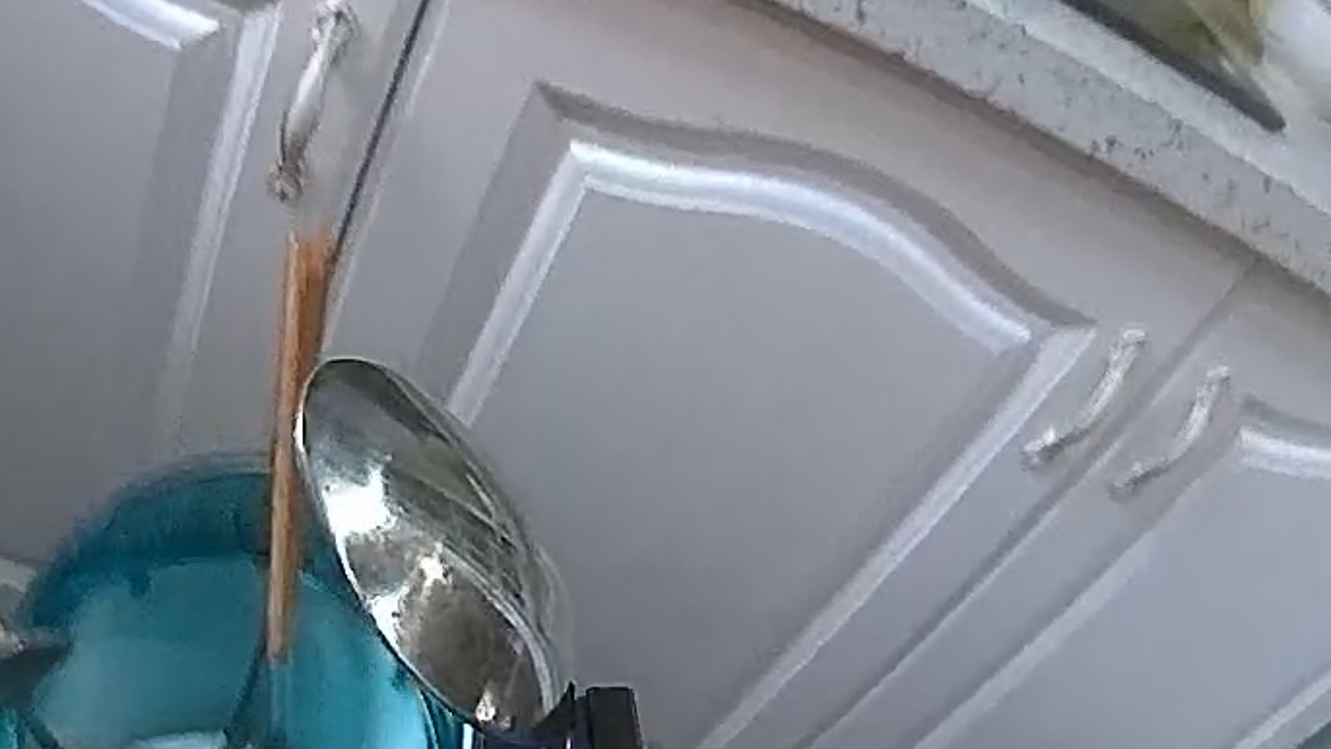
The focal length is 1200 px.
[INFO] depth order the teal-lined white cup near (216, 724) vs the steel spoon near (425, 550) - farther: teal-lined white cup
